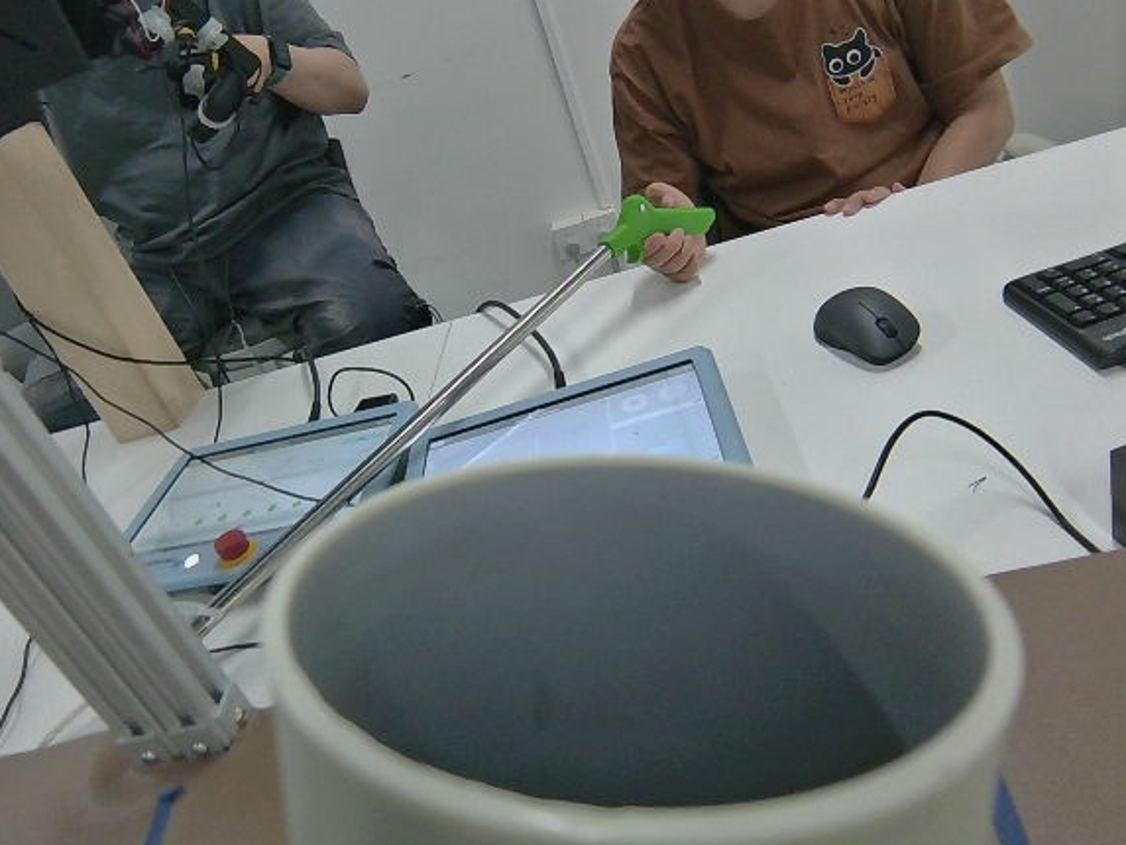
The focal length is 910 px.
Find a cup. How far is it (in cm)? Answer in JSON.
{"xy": [588, 655], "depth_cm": 15.0}
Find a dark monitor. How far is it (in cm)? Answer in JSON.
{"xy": [667, 405], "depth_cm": 78.3}
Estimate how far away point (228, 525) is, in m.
0.866
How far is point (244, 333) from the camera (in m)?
1.450
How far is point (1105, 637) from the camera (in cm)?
39.0
